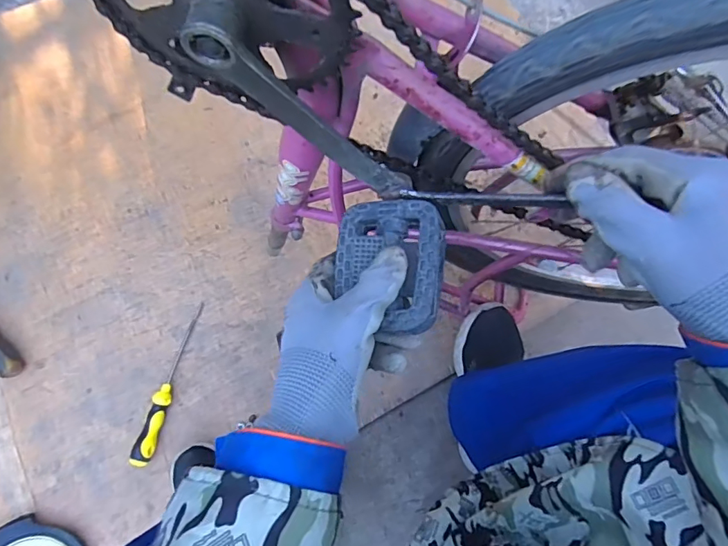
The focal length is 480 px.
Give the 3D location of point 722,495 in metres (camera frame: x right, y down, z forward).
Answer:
(0.194, 0.121, 0.259)

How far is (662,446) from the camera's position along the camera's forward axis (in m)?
0.32

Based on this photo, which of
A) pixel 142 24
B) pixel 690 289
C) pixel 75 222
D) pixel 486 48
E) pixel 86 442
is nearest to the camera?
pixel 690 289

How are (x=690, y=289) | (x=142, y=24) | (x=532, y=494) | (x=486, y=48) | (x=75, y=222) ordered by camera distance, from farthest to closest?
1. (x=75, y=222)
2. (x=532, y=494)
3. (x=486, y=48)
4. (x=142, y=24)
5. (x=690, y=289)

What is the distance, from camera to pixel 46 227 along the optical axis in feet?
2.63

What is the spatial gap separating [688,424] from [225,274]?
67.7 centimetres

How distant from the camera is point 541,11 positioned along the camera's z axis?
3.266 ft

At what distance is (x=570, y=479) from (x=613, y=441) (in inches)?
1.67

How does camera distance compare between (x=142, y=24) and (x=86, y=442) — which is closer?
(x=142, y=24)

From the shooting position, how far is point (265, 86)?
0.866 feet

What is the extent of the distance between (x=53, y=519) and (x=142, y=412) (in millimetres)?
180

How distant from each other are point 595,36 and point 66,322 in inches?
31.65

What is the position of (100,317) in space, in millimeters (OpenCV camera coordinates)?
(-422, 71, 765)

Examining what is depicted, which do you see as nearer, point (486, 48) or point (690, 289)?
point (690, 289)

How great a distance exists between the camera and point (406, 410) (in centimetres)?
77.0

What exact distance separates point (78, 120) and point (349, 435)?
84.6 cm

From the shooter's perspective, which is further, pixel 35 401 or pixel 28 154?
pixel 28 154

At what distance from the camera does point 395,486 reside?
731 millimetres

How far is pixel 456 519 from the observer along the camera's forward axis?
49.4 cm

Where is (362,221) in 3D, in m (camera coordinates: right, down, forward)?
(-0.001, -0.038, 0.354)

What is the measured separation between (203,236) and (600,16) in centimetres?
68.1

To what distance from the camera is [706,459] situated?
265 millimetres

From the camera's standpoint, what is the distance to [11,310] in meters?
0.76
